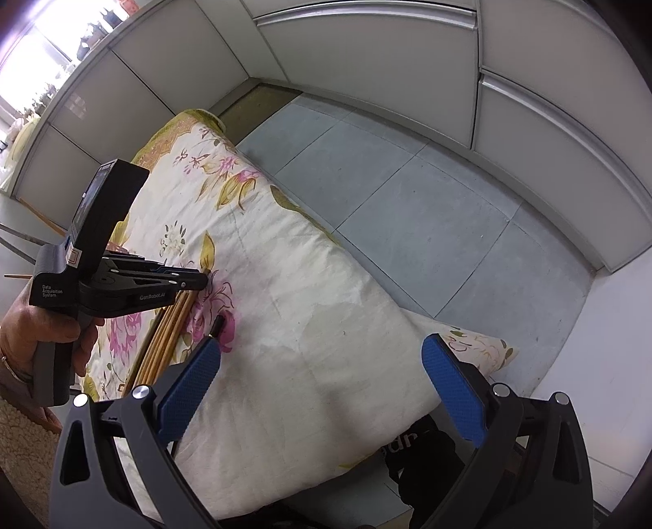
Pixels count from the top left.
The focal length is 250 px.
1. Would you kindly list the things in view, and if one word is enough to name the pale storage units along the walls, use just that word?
Cabinets
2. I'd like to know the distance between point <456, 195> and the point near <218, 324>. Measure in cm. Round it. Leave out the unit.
56
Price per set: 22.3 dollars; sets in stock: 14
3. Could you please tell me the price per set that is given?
22.3 dollars
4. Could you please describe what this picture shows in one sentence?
A person's hand holds a black handheld device over a surface covered with a floral cloth, with wooden sticks on it, in a room with pale cabinets and a grey tiled floor.
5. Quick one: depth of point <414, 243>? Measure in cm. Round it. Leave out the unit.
51
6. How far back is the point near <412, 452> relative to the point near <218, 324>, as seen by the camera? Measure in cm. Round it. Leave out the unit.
9
